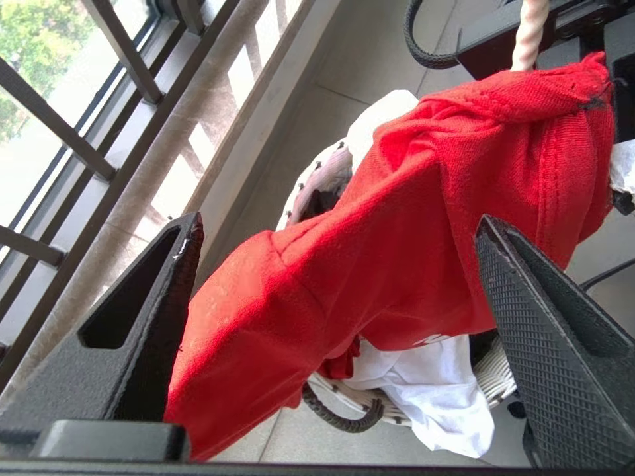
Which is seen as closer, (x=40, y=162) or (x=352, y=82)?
(x=40, y=162)

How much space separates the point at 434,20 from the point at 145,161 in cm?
82.3

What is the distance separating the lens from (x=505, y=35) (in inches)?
8.73

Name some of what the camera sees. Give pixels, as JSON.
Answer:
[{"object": "red sleeve", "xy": [288, 311]}]

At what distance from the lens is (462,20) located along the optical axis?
108.0cm

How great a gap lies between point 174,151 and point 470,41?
516 millimetres

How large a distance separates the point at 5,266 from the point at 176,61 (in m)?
0.374

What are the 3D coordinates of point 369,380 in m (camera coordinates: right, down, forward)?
(0.062, 0.170, 0.511)

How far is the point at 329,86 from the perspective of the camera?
1.023m

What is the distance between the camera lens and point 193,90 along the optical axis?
0.682 m

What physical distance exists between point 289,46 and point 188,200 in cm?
34.9

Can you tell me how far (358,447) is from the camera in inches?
31.16

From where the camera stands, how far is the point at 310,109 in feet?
3.296

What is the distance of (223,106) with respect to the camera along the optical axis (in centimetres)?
67.5

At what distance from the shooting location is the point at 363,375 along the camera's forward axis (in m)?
0.510

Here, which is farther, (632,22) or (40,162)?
(40,162)

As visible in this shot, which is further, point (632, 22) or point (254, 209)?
point (254, 209)

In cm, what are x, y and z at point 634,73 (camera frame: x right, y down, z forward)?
(13.5, -7.0, 18.7)
